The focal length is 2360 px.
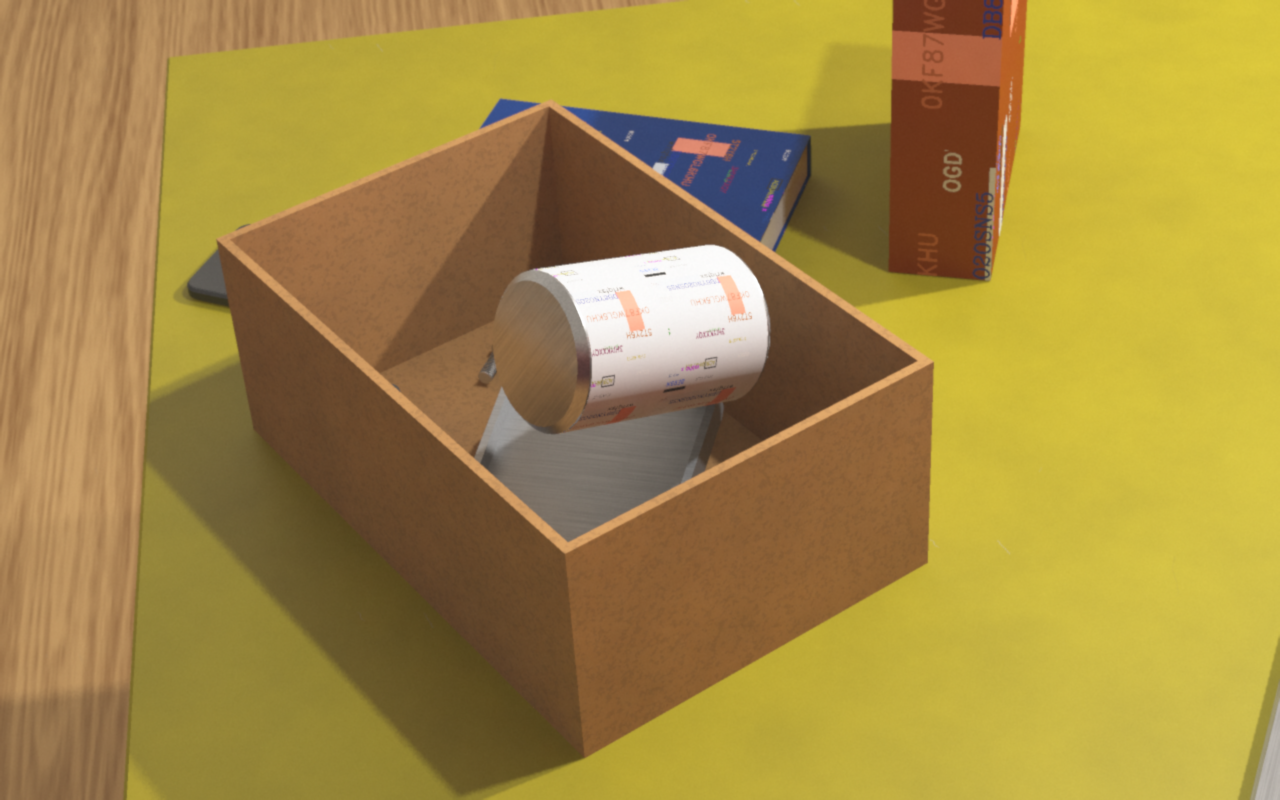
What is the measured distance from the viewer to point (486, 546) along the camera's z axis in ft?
3.36

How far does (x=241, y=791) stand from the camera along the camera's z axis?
1027mm

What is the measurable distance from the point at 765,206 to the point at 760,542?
333 millimetres

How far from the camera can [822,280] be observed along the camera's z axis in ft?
4.29

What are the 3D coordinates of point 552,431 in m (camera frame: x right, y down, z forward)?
(-0.039, 0.014, 1.052)

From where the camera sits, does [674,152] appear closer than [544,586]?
No

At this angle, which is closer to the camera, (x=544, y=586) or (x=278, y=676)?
(x=544, y=586)

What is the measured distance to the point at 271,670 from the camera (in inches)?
42.73

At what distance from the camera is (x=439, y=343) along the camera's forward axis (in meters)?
1.27

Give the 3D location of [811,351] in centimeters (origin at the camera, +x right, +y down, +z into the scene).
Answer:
(8.1, -2.3, 111.9)

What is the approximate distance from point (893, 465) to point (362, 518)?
0.26 metres

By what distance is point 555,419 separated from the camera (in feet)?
3.42

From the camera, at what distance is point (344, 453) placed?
3.698ft

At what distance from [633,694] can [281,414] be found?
26.2cm

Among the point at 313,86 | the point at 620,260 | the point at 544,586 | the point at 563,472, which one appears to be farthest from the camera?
the point at 313,86

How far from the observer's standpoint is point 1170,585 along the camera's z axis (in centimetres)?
109.8

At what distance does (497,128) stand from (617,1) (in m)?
1.89
